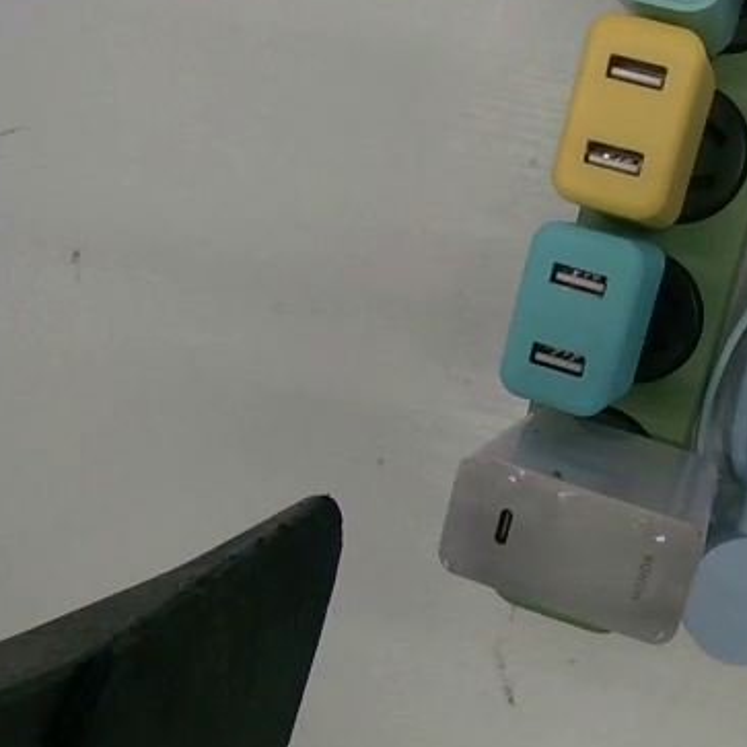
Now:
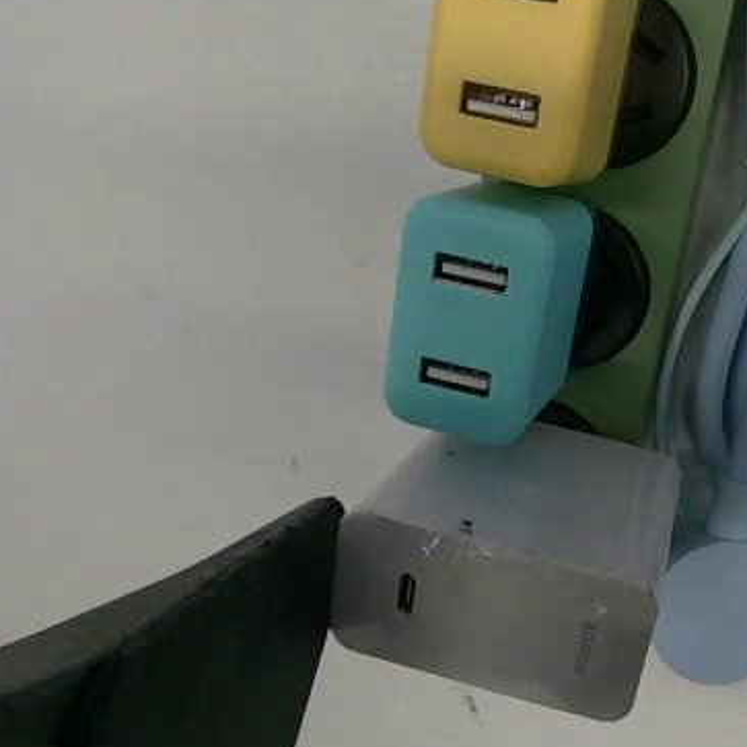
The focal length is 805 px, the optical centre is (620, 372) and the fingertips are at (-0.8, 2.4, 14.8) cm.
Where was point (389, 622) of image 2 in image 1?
[487, 550]
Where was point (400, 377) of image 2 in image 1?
[514, 357]
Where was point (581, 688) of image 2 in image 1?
[635, 615]
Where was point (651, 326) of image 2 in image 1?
[701, 351]
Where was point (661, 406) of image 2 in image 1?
[705, 417]
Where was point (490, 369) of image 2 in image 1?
[585, 355]
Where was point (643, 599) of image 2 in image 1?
[692, 537]
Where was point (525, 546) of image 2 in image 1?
[602, 490]
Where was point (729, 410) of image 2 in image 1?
out of view
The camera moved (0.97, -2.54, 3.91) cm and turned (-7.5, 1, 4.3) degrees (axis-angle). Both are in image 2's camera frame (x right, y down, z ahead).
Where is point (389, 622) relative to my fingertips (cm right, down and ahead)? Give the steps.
Same point in image 1: (487, 550)
Lens distortion: small
Corrected for the turn = (487, 550) rotated by (7.5, -1, -4.3) degrees = (485, 452)
Shift in y = 452 − 622 = -170 px
Pixels from centre = 452 − 372 = 80 px
Depth = (focal length × move down − pixels from centre × move ahead) ÷ shift = (805 × (-2.54) − 80 × 3.91) ÷ (-170) = (-2044.7 − 312.8) ÷ (-170) = -2357.5 ÷ (-170) = 13.9 cm
Right of the camera = (x − centre x) × depth ÷ focal length = (389 − 620) × 13.9 ÷ 805 = -4.0 cm
Down from the camera = (y − centre y) × depth ÷ focal length = (622 − 372) × 13.9 ÷ 805 = 4.3 cm
Offset = (right, down, depth) − fingertips = (-4.0, 4.3, 13.9) − (-0.8, 2.4, 14.8) = (-3.2, 1.9, -0.9) cm
Would closing now pinch that exact spot? maybe
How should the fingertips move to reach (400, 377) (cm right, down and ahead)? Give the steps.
Same point in image 1: (514, 357)
Lens distortion: small
Corrected for the turn = (514, 357) rotated by (7.5, -1, -4.3) degrees = (494, 259)
Shift in y = 259 − 377 = -118 px
Pixels from centre = 259 − 372 = -113 px
Depth = (focal length × move down − pixels from centre × move ahead) ÷ shift = (805 × (-2.54) − (-113) × 3.91) ÷ (-118) = (-2044.7 − (-441.83)) ÷ (-118) = -1602.87 ÷ (-118) = 13.6 cm
Right of the camera = (x − centre x) × depth ÷ focal length = (400 − 620) × 13.6 ÷ 805 = -3.7 cm
Down from the camera = (y − centre y) × depth ÷ focal length = (377 − 372) × 13.6 ÷ 805 = 0.1 cm
Offset = (right, down, depth) − fingertips = (-3.7, 0.1, 13.6) − (-0.8, 2.4, 14.8) = (-2.9, -2.3, -1.2) cm
Would closing now pinch that exact spot? no
